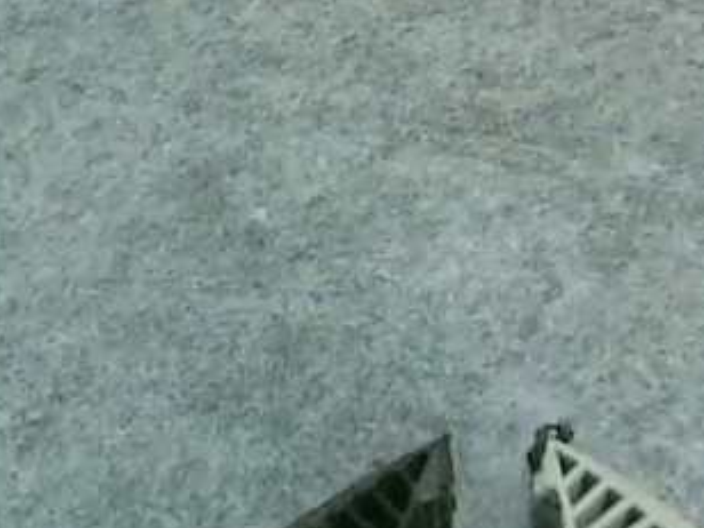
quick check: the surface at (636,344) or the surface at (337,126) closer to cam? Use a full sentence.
Checking the surface at (636,344) against the surface at (337,126), the one with less depth is the surface at (636,344).

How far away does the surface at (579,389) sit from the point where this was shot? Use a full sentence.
The depth of the surface at (579,389) is 7.9 in.

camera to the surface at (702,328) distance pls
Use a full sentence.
Looking through the camera, the surface at (702,328) is about 7.7 in away.

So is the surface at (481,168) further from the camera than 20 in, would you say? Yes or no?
No.

